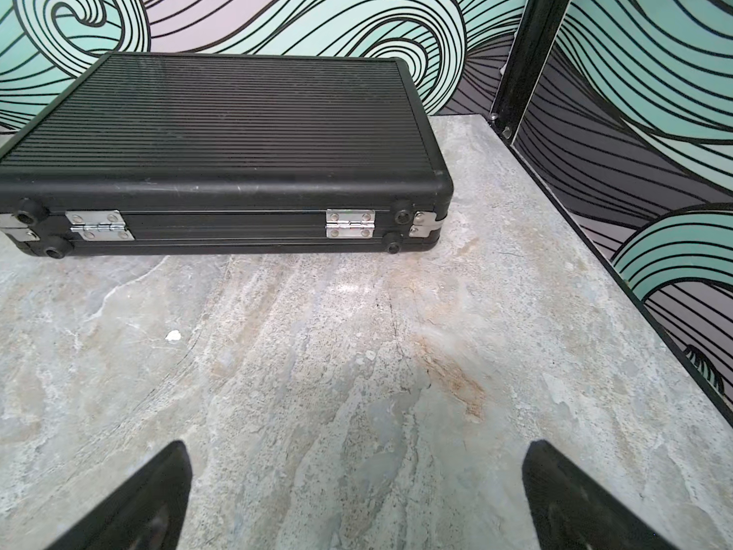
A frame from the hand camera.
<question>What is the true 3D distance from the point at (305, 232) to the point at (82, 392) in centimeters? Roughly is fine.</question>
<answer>about 15 cm</answer>
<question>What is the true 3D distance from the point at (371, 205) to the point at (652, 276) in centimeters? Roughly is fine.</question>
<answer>about 25 cm</answer>
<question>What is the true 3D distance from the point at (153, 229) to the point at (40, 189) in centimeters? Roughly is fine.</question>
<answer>about 6 cm</answer>
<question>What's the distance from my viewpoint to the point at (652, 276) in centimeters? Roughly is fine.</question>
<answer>about 30 cm</answer>
